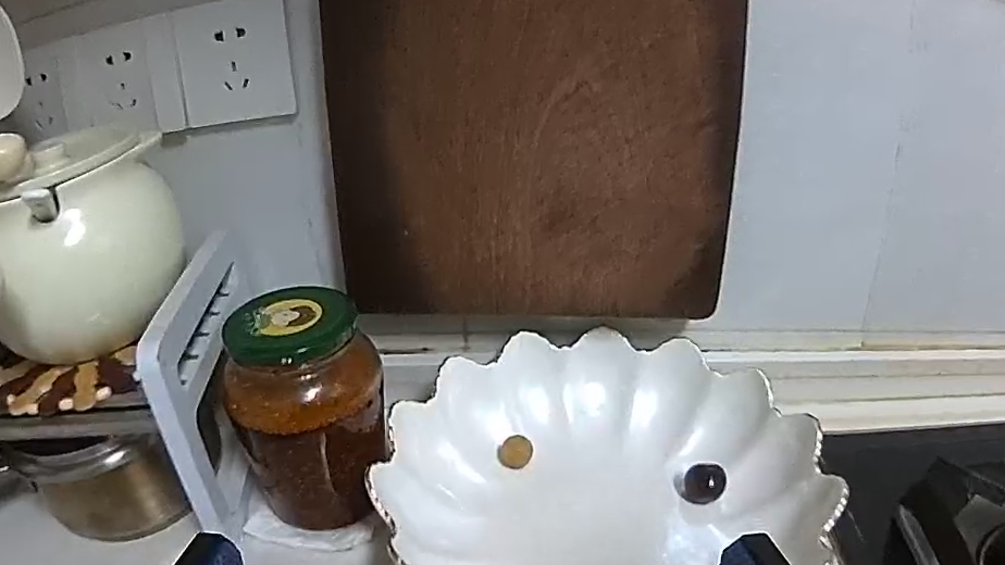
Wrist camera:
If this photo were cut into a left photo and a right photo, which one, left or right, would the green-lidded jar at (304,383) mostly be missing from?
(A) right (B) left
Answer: A
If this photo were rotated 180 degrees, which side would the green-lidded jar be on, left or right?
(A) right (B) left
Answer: A
